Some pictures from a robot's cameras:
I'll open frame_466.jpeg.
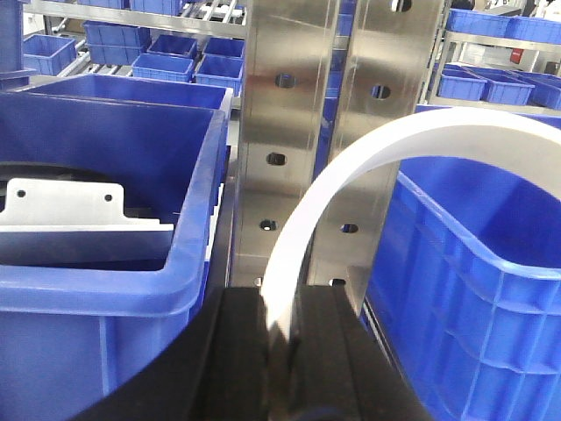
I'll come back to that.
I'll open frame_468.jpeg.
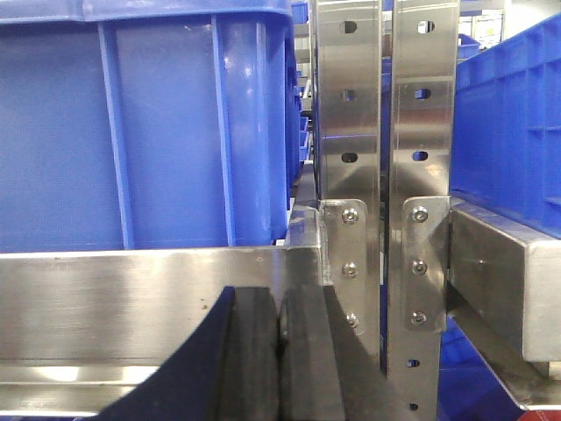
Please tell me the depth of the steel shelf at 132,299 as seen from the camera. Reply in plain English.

Somewhere near 0.270 m.

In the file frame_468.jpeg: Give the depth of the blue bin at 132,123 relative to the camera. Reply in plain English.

About 0.266 m from the camera.

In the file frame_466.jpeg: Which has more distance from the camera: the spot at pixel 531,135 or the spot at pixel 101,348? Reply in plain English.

The spot at pixel 101,348 is more distant.

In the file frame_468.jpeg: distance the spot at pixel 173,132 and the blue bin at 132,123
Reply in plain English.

Around 0.025 m, point to point.

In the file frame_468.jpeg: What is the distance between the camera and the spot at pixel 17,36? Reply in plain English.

Its depth is about 0.257 m.

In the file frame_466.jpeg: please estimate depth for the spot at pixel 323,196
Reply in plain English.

Approximately 0.125 m.

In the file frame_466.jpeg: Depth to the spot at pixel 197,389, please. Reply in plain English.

0.071 m.

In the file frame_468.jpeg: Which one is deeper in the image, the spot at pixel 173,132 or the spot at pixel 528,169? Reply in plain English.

It's the spot at pixel 528,169.

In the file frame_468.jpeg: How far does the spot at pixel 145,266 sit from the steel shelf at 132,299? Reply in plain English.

Best guess: 0.023 m.

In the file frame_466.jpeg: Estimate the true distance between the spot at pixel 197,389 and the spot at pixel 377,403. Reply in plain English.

Around 0.029 m.

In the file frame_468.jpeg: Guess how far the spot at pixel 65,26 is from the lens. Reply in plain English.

I'd say 0.255 m.

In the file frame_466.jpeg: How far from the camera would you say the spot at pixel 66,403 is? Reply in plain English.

Roughly 0.239 m.

